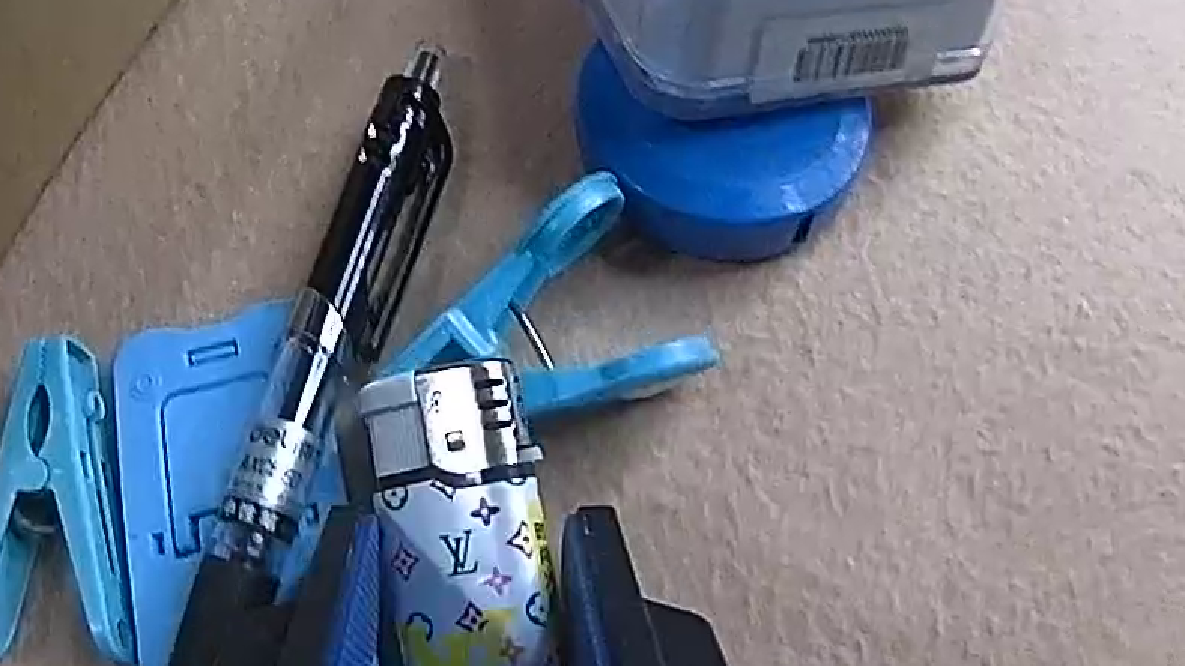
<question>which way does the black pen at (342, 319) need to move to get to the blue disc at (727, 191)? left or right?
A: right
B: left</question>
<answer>A: right</answer>
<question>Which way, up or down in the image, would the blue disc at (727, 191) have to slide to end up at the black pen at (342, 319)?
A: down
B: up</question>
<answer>A: down</answer>
